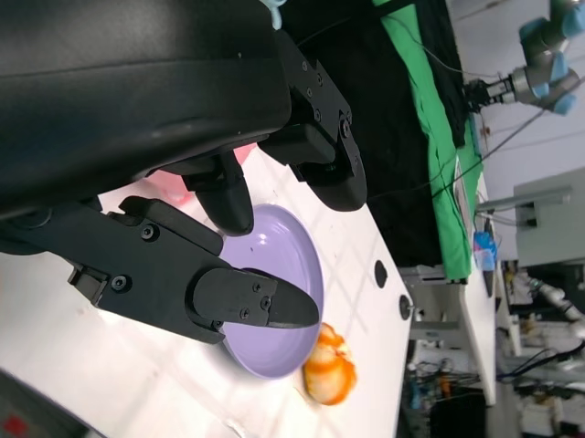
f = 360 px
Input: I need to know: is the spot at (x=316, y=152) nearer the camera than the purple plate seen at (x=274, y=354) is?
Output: yes
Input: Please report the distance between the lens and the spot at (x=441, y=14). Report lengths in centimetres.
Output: About 106.3 centimetres from the camera.
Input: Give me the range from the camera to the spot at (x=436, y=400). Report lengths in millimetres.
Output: Depth: 2401 millimetres.
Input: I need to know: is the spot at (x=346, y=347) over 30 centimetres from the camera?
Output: yes
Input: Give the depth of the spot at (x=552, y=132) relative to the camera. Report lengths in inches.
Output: It's 71.7 inches away.
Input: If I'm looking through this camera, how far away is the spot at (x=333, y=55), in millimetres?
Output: It's about 879 millimetres away.
